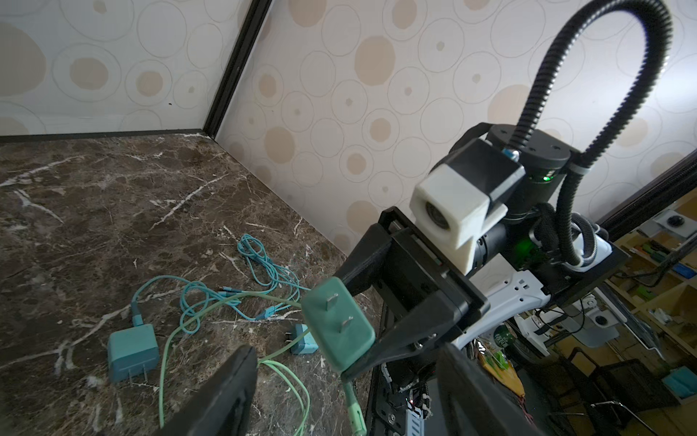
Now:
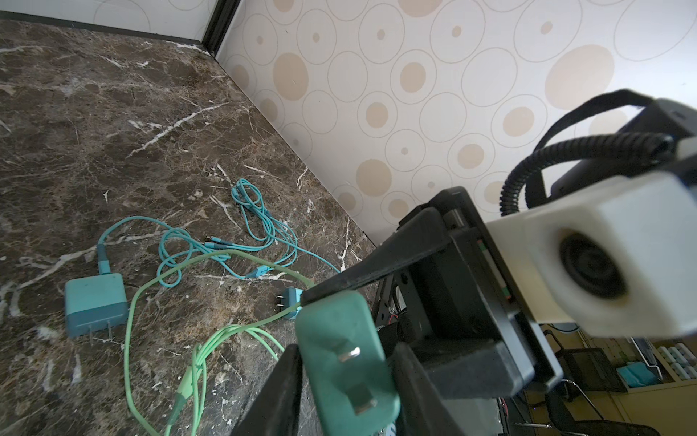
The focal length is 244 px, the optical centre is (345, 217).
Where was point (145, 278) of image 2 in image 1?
[170, 328]
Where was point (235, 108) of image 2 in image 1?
[234, 177]
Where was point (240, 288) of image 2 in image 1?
[251, 329]
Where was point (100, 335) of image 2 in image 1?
[135, 381]
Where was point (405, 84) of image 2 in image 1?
[375, 135]
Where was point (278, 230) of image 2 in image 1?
[281, 275]
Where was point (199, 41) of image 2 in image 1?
[201, 129]
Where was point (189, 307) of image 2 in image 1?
[208, 350]
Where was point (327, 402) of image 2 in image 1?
moved
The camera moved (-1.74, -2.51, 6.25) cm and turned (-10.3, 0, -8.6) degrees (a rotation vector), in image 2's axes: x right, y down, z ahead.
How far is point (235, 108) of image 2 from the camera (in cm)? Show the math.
In image 1: (234, 177)
Lens distortion: small, but non-square pixels can throw off triangulation
Depth ~ 57.0 cm
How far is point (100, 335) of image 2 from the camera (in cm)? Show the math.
In image 1: (135, 381)
Lens distortion: small, but non-square pixels can throw off triangulation
Depth ~ 24.3 cm
